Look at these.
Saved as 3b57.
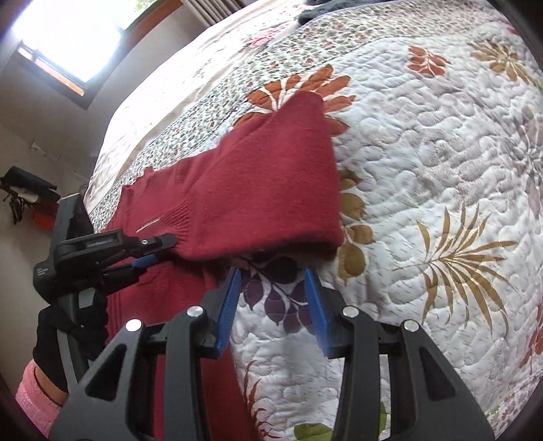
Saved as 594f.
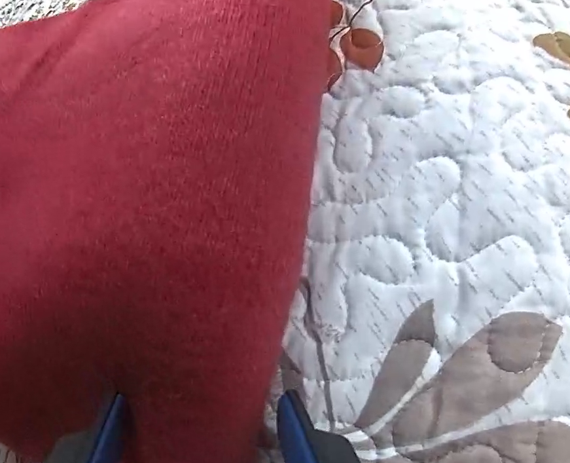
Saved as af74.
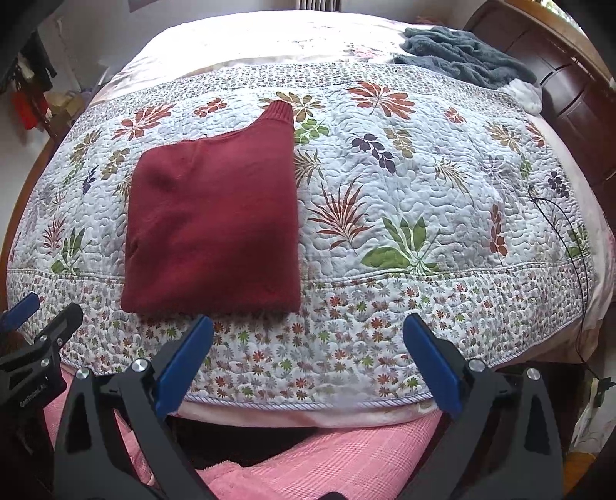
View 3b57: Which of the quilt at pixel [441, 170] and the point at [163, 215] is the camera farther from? the point at [163, 215]
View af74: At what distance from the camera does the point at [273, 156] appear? around 28.7 centimetres
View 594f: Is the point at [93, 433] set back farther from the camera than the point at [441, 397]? no
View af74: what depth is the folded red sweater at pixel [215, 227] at around 25.4 centimetres
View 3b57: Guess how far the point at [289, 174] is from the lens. around 14.3 centimetres
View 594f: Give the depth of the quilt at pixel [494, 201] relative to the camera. around 12.5 centimetres
